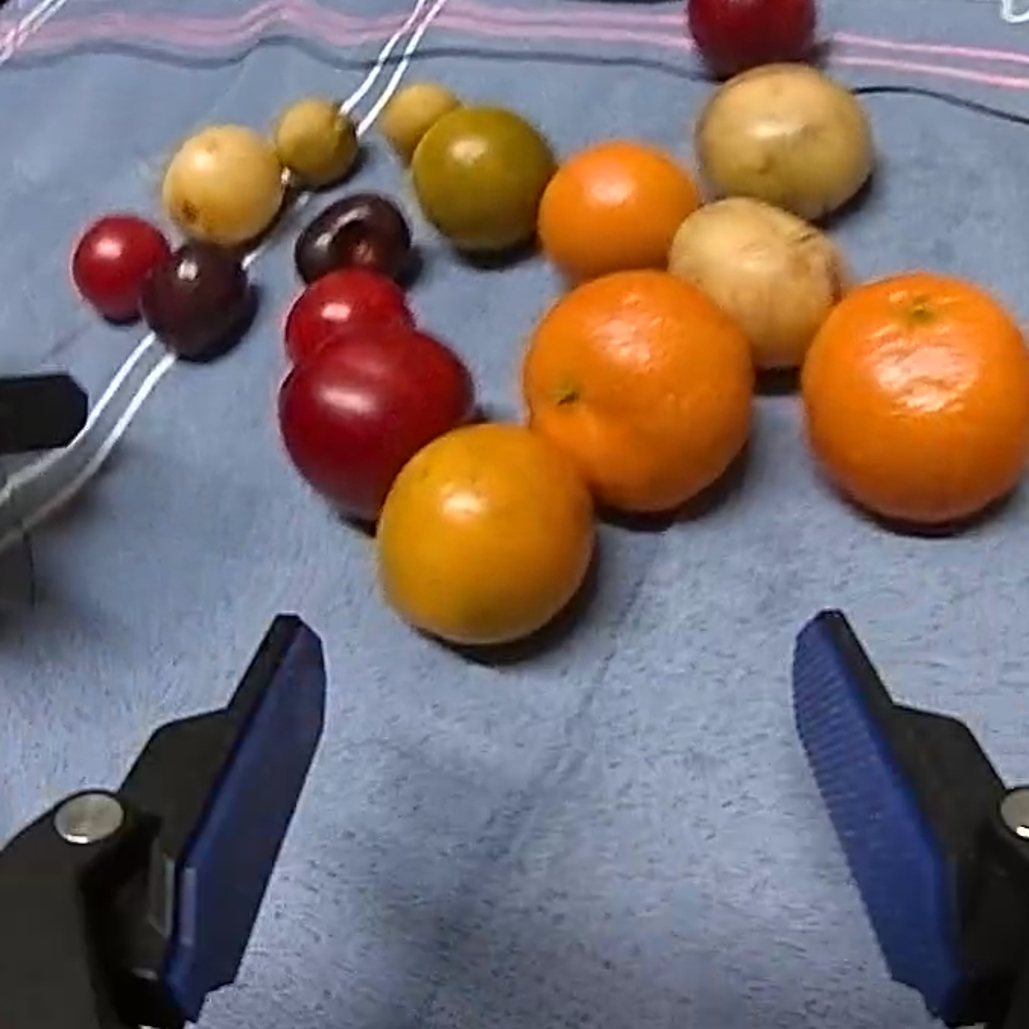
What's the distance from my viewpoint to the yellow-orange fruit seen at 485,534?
About 148 millimeters.
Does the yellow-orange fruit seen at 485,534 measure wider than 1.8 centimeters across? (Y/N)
Y
